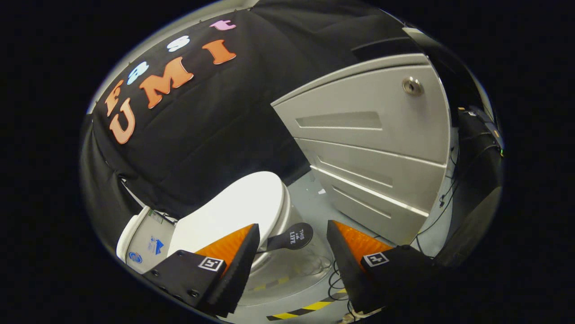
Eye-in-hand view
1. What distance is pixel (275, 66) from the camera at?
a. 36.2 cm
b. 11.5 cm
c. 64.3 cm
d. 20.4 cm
c
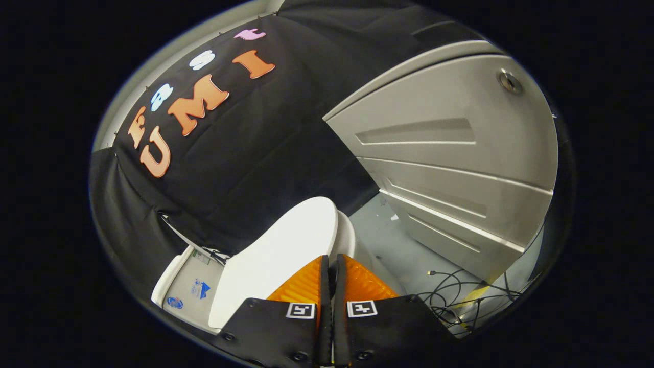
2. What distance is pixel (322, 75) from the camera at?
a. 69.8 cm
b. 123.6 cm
a
